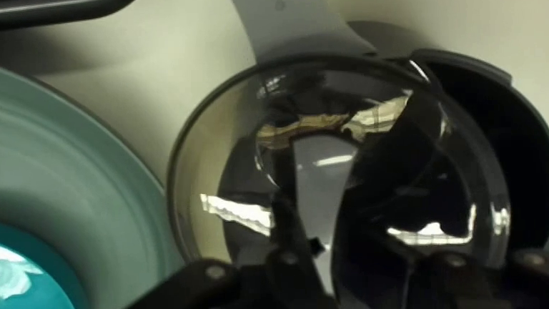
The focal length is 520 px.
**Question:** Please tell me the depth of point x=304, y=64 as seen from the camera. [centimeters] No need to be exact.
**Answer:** 16

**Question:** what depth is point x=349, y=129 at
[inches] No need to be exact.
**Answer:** 6

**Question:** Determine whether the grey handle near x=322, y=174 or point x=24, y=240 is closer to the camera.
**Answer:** grey handle near x=322, y=174

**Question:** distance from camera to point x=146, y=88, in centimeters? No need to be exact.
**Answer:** 24

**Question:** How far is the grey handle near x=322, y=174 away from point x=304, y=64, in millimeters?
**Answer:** 33

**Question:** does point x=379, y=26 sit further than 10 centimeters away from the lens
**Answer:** Yep.

